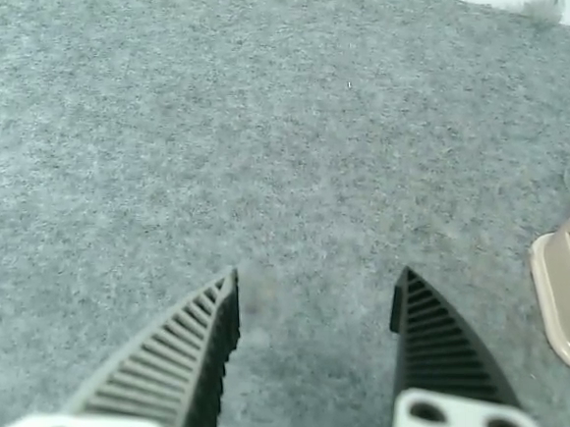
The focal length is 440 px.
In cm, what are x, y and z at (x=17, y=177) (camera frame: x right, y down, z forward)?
(-13.5, -1.8, 22.5)

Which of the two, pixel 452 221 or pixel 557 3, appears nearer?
pixel 452 221

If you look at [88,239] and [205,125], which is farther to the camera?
[205,125]

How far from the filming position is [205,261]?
205 mm

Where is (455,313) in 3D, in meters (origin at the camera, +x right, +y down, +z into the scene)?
(0.042, 0.025, 0.109)

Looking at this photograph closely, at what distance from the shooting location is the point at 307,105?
26.5cm

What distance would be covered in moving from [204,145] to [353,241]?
0.10 m

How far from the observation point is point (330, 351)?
186mm

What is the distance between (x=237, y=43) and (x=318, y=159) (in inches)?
4.38

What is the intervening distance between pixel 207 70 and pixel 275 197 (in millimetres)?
107

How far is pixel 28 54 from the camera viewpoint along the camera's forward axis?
0.917ft

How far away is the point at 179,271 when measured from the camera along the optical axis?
0.661ft

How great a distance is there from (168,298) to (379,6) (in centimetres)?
26.3

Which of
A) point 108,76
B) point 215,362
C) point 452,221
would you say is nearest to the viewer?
point 215,362

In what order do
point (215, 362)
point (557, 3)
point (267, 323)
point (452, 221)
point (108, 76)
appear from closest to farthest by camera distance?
point (215, 362) < point (267, 323) < point (452, 221) < point (108, 76) < point (557, 3)

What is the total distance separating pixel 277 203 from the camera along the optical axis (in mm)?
225

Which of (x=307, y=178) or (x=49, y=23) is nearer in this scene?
(x=307, y=178)

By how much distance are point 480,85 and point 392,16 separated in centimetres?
8.6

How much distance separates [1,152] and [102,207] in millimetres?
68

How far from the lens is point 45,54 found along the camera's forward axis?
0.28 meters

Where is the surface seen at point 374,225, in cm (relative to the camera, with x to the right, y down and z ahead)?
(4.5, 0.6, 22.3)

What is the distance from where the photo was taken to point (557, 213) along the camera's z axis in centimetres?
23.2

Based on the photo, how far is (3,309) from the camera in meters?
0.19
